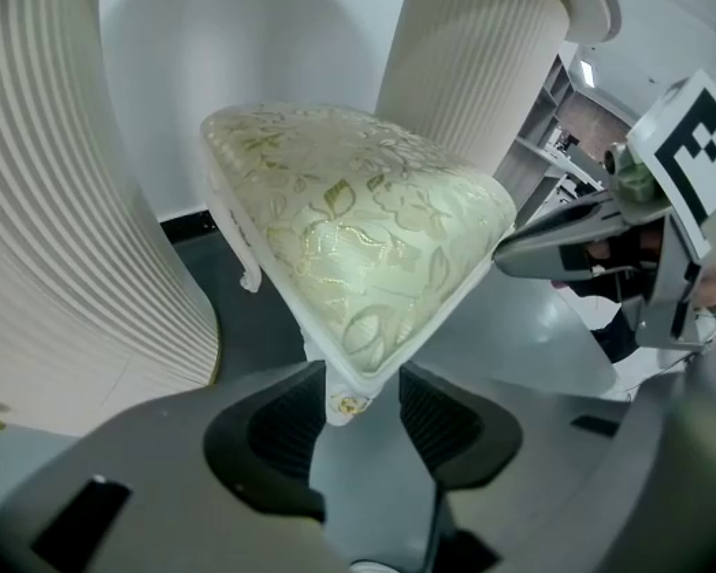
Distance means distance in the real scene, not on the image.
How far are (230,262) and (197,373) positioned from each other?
1.044 ft

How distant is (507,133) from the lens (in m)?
0.243

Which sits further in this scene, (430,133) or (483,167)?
(483,167)

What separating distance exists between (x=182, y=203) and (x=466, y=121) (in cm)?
70.5

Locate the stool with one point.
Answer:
(351, 229)

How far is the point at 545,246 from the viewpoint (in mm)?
100

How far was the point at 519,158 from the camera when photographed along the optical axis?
0.740 m

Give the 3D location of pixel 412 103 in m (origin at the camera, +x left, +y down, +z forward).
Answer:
(-0.083, -0.278, 0.239)

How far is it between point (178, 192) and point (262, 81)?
36.4cm

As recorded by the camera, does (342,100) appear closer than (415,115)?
No

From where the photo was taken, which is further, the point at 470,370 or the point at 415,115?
the point at 470,370

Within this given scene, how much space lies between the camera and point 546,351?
0.541m

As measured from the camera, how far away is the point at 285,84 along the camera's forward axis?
1.141ft

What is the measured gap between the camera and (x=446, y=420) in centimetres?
6.5

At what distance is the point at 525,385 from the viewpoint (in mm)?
475

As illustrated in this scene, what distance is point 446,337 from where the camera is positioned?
0.521 meters

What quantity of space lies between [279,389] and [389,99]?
15.83 inches

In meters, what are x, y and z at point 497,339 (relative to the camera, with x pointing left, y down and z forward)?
(-0.409, 0.164, 0.538)
